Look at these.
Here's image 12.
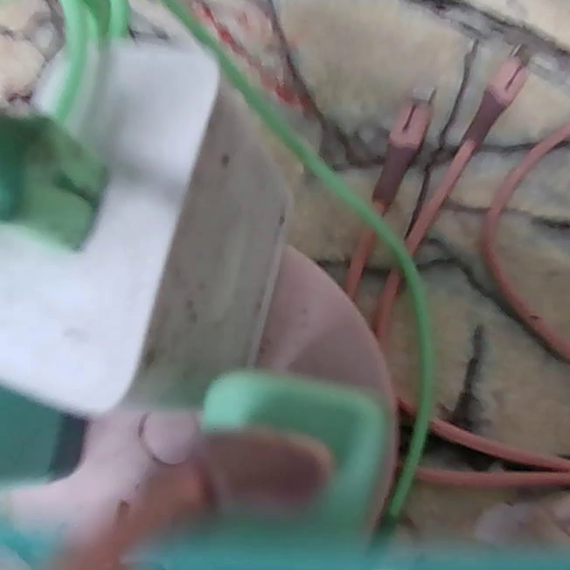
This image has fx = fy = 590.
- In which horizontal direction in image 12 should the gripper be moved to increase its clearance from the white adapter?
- right
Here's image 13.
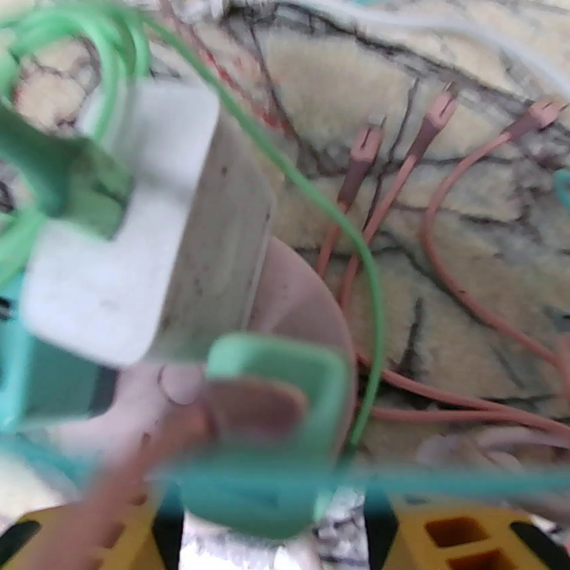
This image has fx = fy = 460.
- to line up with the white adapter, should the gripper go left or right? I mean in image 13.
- left
